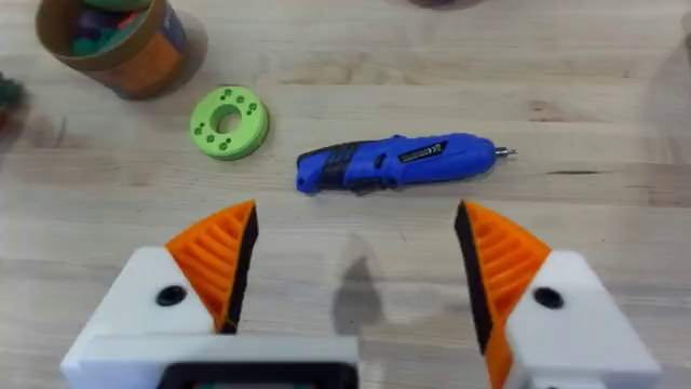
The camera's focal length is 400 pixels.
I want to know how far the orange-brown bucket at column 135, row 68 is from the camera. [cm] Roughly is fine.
44 cm.
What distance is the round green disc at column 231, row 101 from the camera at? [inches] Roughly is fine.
18 in.
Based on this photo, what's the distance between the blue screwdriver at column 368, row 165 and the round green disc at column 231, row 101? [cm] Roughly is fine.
19 cm.
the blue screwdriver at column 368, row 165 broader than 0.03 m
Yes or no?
Yes.
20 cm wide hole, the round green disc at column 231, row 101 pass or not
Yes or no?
Yes.
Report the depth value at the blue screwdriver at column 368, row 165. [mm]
396 mm.
